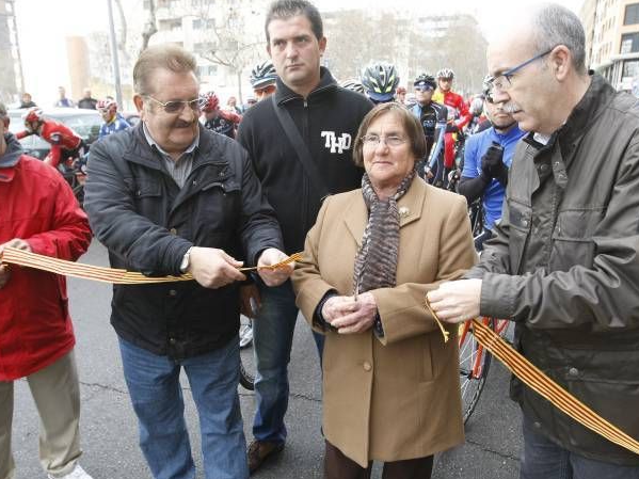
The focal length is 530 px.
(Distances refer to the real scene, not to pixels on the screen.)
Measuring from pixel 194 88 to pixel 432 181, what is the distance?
6.81 metres

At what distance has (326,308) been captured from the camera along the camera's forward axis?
206cm

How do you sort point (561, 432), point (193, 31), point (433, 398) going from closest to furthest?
point (561, 432) < point (433, 398) < point (193, 31)

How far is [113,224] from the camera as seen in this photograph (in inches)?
83.8

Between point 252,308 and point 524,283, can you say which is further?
point 252,308

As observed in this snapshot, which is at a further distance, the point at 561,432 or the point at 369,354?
the point at 369,354

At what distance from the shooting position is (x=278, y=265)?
2.22 m

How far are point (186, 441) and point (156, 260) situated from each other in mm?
1129

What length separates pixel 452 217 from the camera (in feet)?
6.90

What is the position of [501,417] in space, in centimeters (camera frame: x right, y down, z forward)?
(125, 122, 359)

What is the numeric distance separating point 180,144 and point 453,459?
2392 mm

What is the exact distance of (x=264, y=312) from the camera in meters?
2.82

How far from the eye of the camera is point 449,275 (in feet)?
6.85

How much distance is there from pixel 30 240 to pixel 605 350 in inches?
92.7

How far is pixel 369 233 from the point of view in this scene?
2.12 meters

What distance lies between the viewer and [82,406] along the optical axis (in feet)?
12.1

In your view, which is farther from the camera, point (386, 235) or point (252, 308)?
point (252, 308)

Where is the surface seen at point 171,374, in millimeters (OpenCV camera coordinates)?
(-704, 643, 2463)

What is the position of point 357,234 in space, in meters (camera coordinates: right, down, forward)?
(0.16, -0.02, 2.18)

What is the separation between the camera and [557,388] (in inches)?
68.1

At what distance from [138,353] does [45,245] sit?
0.65m

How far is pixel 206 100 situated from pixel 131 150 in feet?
20.3

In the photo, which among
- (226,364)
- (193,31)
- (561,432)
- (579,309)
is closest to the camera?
(579,309)
